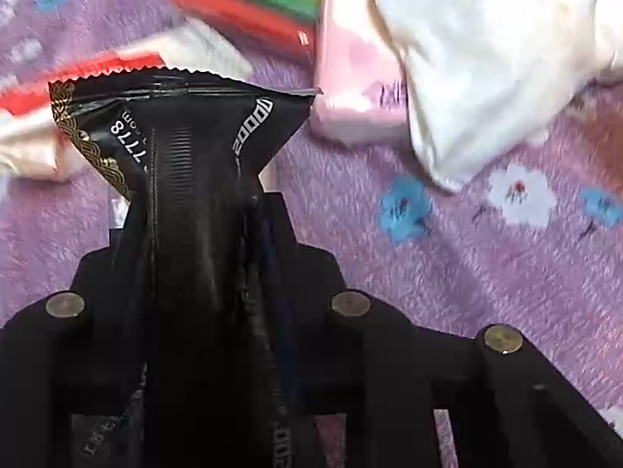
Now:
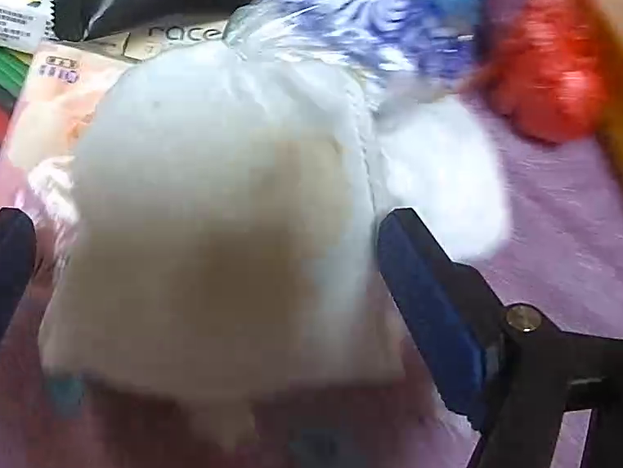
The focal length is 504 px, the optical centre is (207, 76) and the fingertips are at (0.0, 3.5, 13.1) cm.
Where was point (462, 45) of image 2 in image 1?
out of view
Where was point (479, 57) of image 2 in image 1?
out of view
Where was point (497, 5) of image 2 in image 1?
out of view
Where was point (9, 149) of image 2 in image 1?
[333, 17]
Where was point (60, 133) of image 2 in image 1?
[367, 1]
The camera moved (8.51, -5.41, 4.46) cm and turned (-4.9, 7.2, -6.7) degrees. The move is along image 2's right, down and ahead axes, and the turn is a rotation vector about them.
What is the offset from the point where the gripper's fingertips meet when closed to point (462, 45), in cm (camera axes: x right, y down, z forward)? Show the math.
Same point in image 1: out of view, so can't triangulate
Depth by eye ≈ 14.3 cm
Right of the camera ≈ 8.0 cm
Down from the camera ≈ -1.0 cm
Offset = (right, down, depth) − fingertips = (8.0, -1.0, 14.3) − (0.0, 3.5, 13.1) = (8.0, -4.5, 1.2) cm
Between the fingers? no
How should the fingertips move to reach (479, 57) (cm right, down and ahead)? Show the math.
Same point in image 1: out of view, so can't triangulate
Depth by eye ≈ 17.2 cm
Right of the camera ≈ 10.4 cm
Down from the camera ≈ -0.7 cm
Offset = (right, down, depth) − fingertips = (10.4, -0.7, 17.2) − (0.0, 3.5, 13.1) = (10.4, -4.2, 4.1) cm
Between the fingers? no
